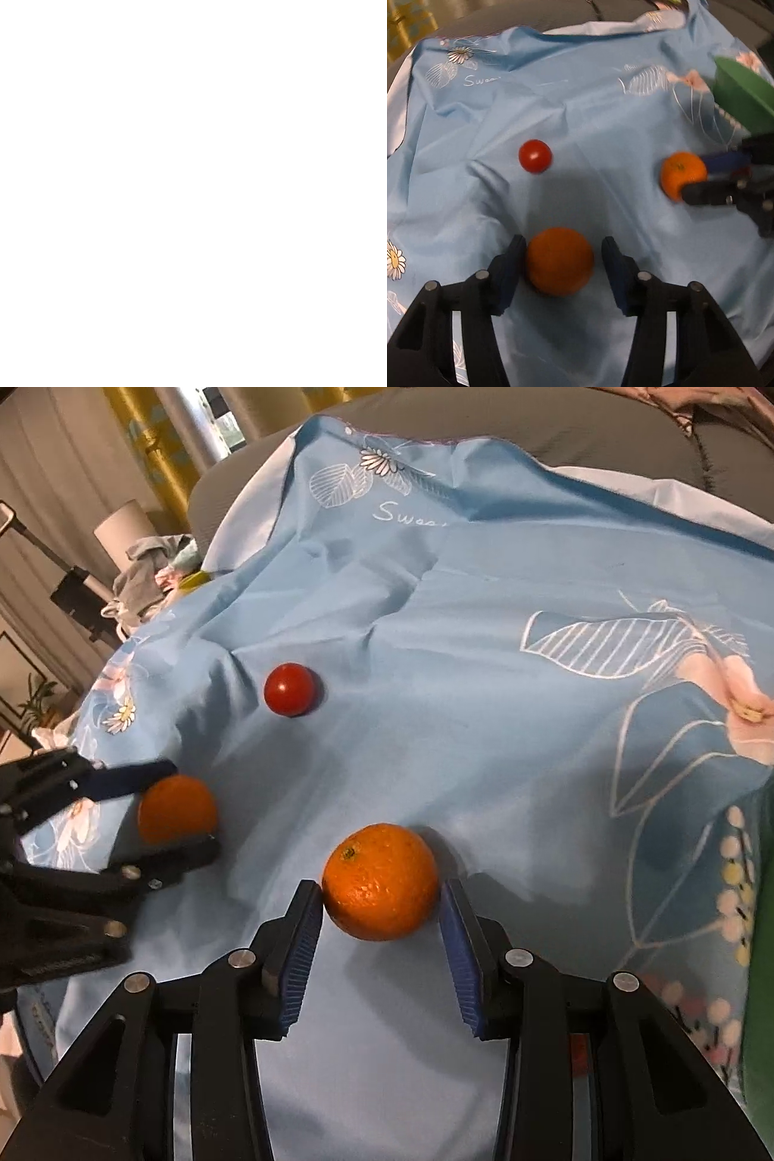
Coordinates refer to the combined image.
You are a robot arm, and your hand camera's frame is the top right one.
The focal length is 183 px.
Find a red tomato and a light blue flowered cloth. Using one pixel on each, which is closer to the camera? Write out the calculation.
Red tomato: at (535, 155), depth ≈ 15.8 cm
Light blue flowered cloth: at (596, 113), depth ≈ 18.6 cm
Depths: 15.8 < 18.6
Closer: red tomato
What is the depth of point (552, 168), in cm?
17.6
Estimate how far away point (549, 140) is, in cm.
18.2
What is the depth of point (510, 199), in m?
0.162
